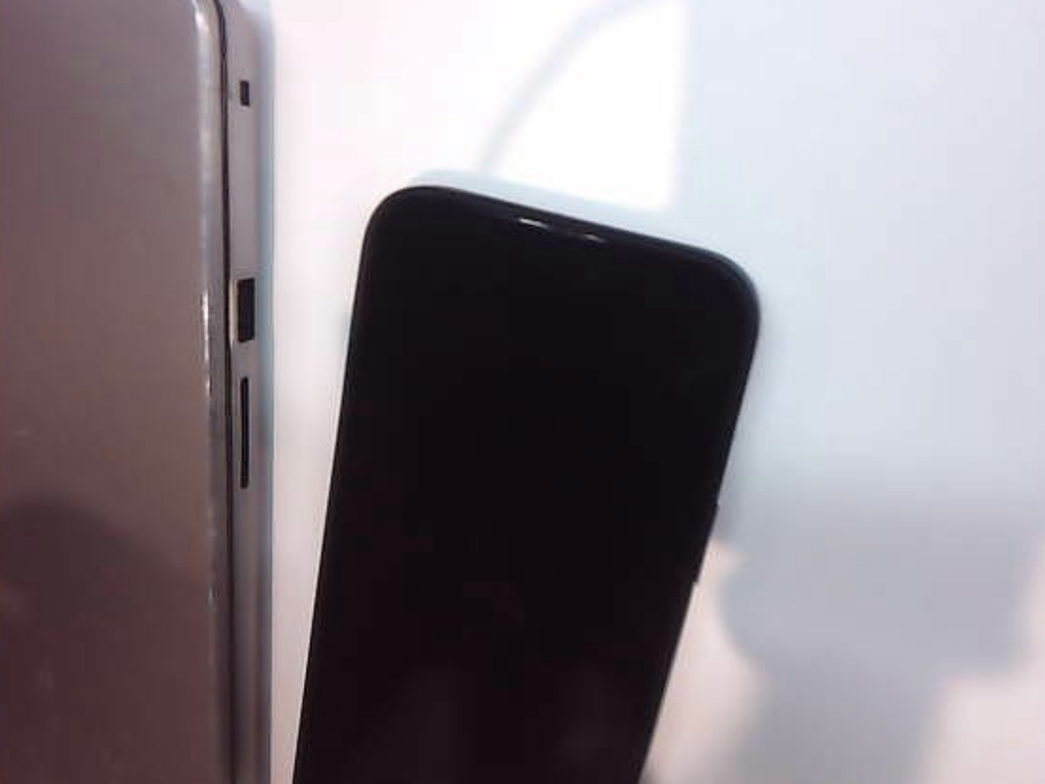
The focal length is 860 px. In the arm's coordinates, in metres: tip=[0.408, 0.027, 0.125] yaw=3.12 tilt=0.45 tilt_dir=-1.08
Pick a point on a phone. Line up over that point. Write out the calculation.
Phone: pixel (528, 503)
Spot straight below the gripper: (650, 491)
Error right in the image ≈ -0.026 m
Error up in the image ≈ -0.006 m
Image right, in the arm's axes = (cos(yaw), sin(yaw)) = (cos(3.12), sin(3.12)) = (-1.000, 0.022)
Image up, in the arm's axes = (-sin(yaw), cos(yaw)) = (-0.022, -1.000)
Move = error right · image right + error up · image up = -0.026 · (-1.000, 0.022) + (-0.006) · (-0.022, -1.000) = (0.026, 0.005) m
Goal = tip + move = (0.408, 0.027) + (0.026, 0.005) = (0.434, 0.032) m
Distance to move = √(0.026² + 0.005²) = 0.026 m
Already lined up (within 0.02 m)? 0.026 ≥ 0.02, so no
